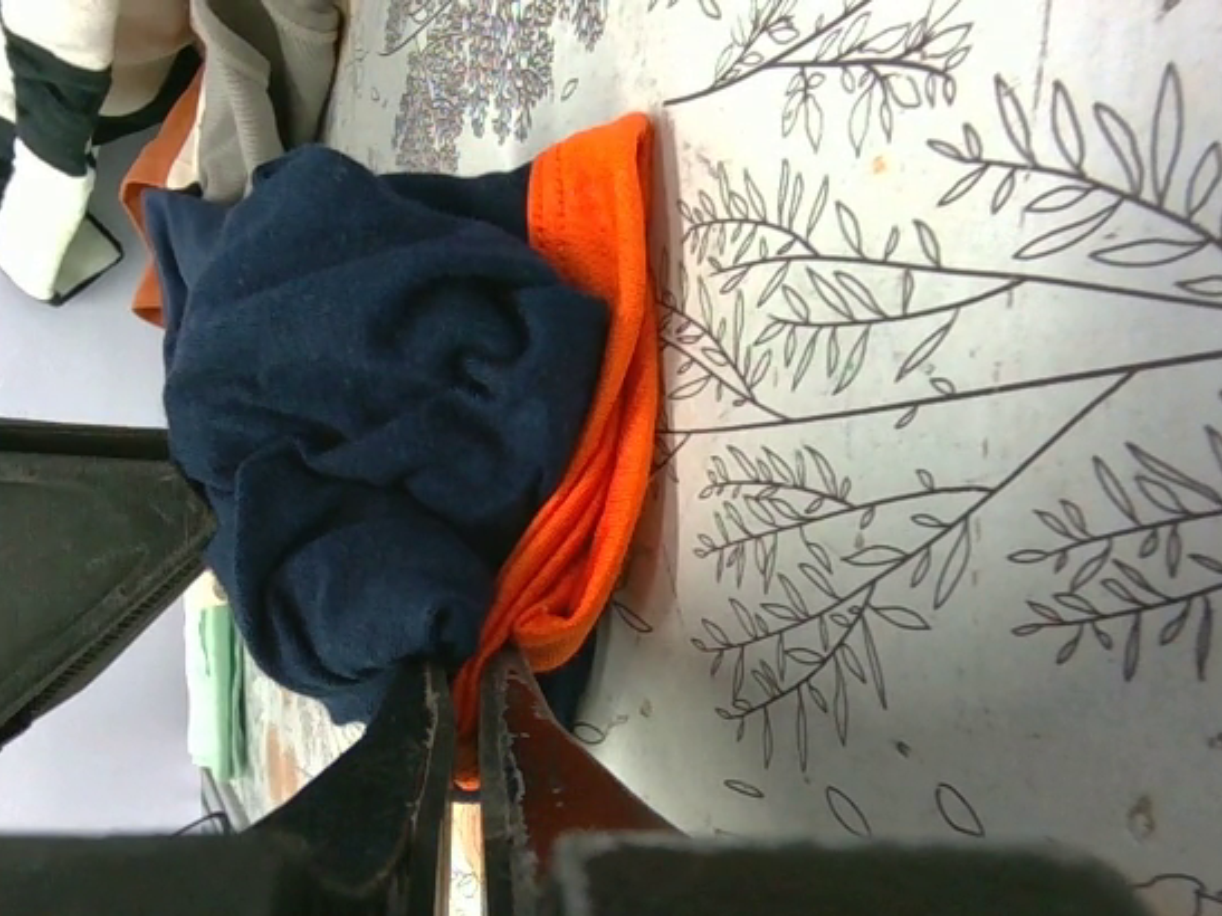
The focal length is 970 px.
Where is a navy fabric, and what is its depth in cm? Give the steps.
Pixel: (385, 345)
Edge pixels: (324, 149), (468, 656)
Apparent span = √((468 - 324)² + (656 - 149)²) = 527 px
Physical span ≈ 7.5 cm
Depth = focal length · physical span / apparent span = 970 · 7.5 / 527 = 13.8 cm
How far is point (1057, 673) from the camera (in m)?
0.085
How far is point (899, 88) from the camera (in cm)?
9.9
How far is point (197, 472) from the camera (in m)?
0.143
